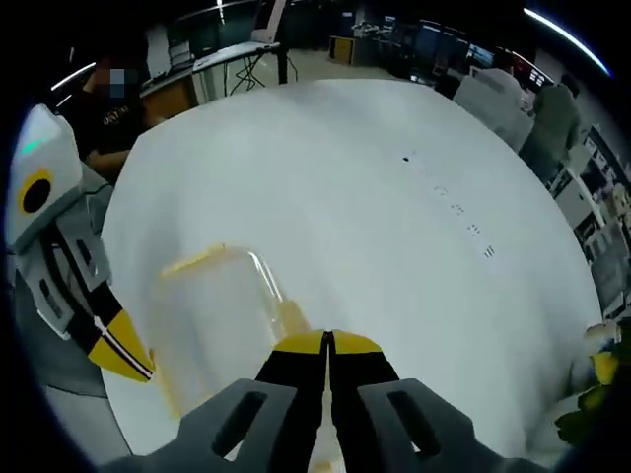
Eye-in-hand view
Checking the surface at (321, 129) against the surface at (342, 214), the farther from the camera turns out to be the surface at (321, 129).
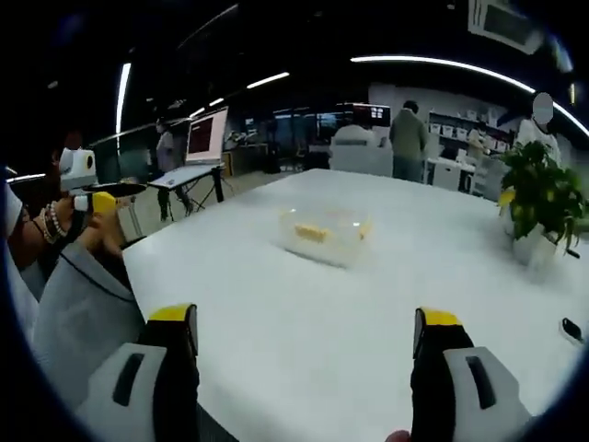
Checking the surface at (281, 381) against the surface at (326, 133), the farther from the camera turns out to be the surface at (326, 133).
